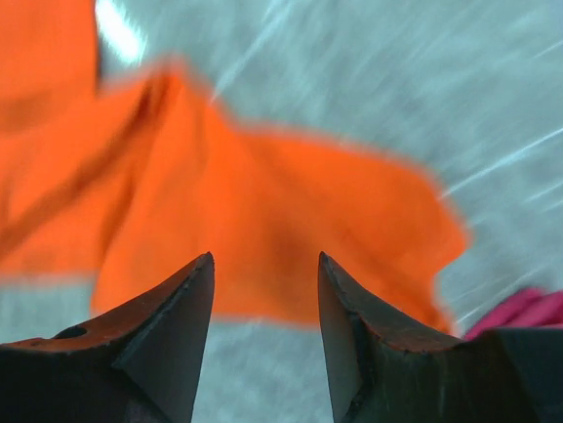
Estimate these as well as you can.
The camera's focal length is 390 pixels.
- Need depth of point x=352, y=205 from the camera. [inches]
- 10.3 in
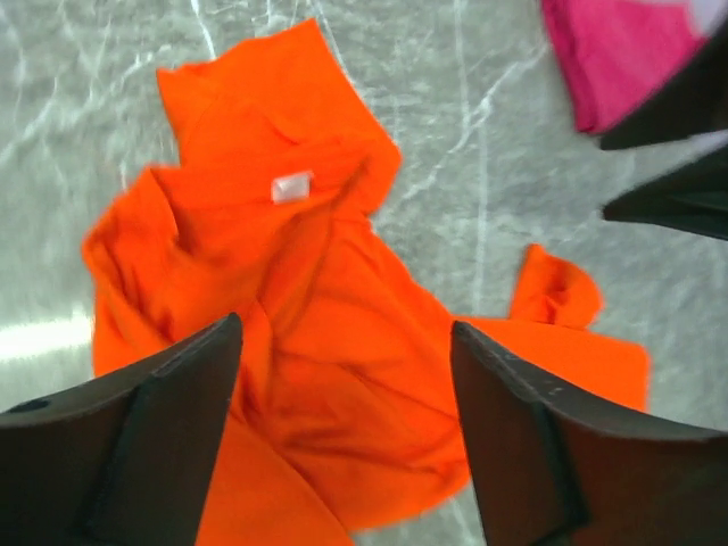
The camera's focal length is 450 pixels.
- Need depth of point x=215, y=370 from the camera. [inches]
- 4.9 in
